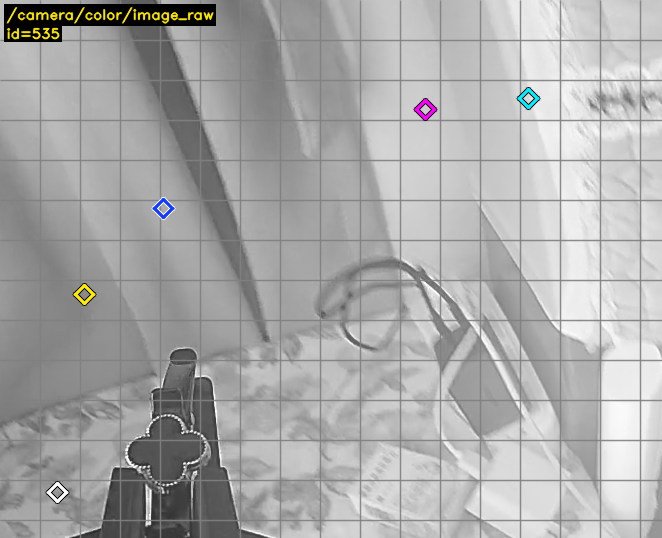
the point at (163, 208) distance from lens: 471 millimeters.
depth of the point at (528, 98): 310 millimeters.
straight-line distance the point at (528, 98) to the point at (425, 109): 204 millimeters.
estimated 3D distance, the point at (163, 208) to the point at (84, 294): 136 millimeters.
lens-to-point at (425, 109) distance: 508 millimeters.
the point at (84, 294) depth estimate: 535 millimeters.
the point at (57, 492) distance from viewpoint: 482 millimeters.
